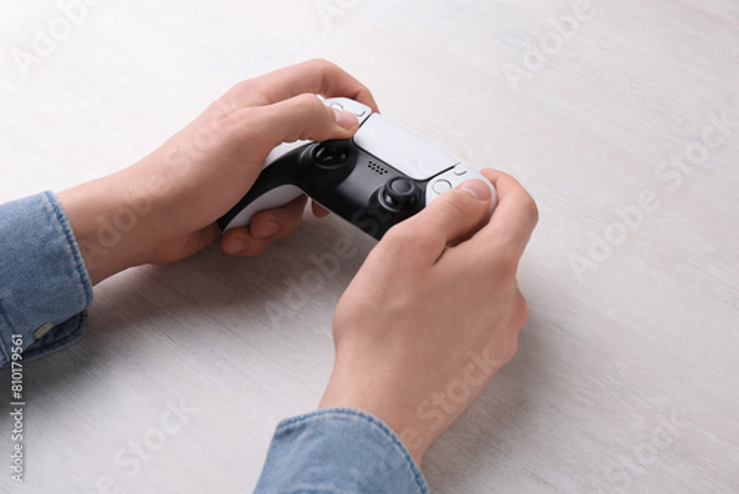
From where this photo was taken, how far away is the game controller at <356, 175>?
25.5 in
Before I go further, how long is the game controller at <356, 175>?
5.8 in
Looking at this photo, what's the depth of the controller touchpad?
25.8 in
Between the controller touchpad at <402, 148> and the game controller at <356, 175>, how far is it?
1.2 in
